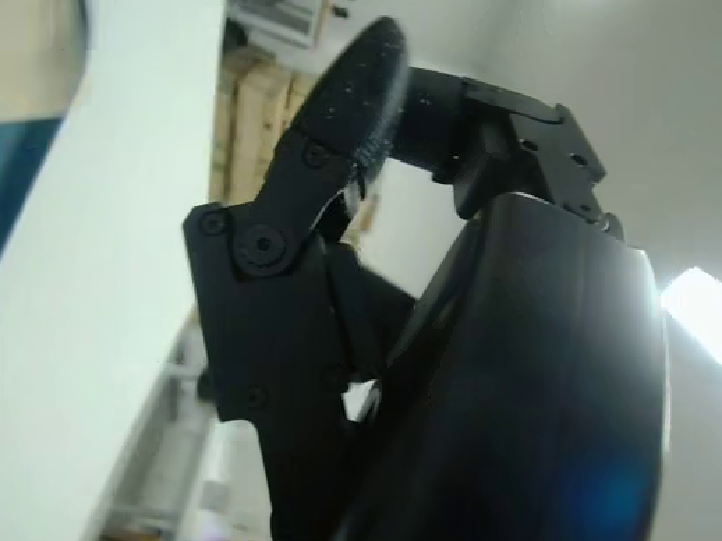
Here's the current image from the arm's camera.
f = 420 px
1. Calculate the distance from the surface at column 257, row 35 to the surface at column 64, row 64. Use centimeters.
363.5 centimeters
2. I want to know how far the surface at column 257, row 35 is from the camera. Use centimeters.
334.1 centimeters
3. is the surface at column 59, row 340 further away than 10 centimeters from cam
Yes
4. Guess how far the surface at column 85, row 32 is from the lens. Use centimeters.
22.3 centimeters
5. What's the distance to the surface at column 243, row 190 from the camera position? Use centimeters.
336.3 centimeters
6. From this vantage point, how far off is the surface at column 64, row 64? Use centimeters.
21.1 centimeters
